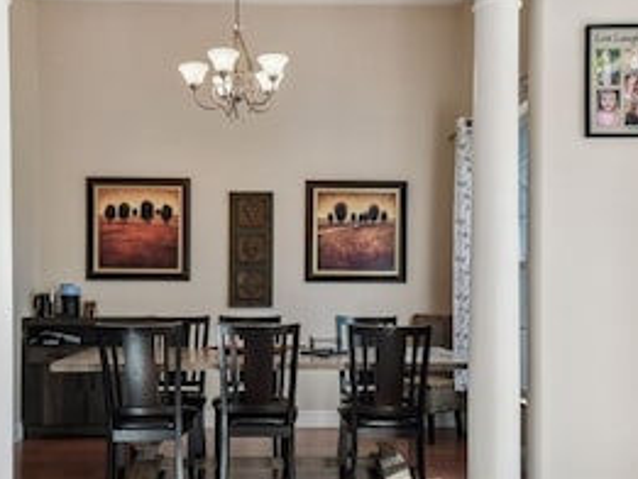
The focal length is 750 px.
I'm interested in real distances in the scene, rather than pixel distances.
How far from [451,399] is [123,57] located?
149 inches

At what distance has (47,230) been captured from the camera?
5.94 meters

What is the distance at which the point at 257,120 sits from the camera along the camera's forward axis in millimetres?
6222

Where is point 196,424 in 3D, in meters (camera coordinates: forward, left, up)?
(4.45, 0.75, -1.13)

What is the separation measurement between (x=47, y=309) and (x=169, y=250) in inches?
42.1

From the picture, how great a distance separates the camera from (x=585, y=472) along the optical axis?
9.57ft

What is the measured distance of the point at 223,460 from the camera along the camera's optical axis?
3.98 meters

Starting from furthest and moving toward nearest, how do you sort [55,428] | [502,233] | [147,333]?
1. [55,428]
2. [147,333]
3. [502,233]

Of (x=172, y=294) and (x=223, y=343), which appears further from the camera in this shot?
(x=172, y=294)

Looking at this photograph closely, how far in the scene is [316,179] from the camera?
20.4 ft

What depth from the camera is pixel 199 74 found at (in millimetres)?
4807

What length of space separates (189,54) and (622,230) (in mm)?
4206

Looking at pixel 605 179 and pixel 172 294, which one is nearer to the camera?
pixel 605 179

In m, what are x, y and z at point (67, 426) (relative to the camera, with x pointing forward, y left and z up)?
(5.41, 1.90, -1.41)

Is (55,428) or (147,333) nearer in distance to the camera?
(147,333)

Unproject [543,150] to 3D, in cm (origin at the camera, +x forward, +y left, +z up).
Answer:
(297, -85, 33)

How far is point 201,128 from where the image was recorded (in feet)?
20.2

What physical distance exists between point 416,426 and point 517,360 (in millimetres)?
1267

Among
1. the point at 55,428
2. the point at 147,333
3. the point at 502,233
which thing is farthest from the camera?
the point at 55,428

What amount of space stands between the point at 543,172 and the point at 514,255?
1.14 feet

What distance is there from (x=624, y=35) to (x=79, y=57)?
4431mm

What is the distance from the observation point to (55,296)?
230 inches

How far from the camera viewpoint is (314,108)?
6.26m
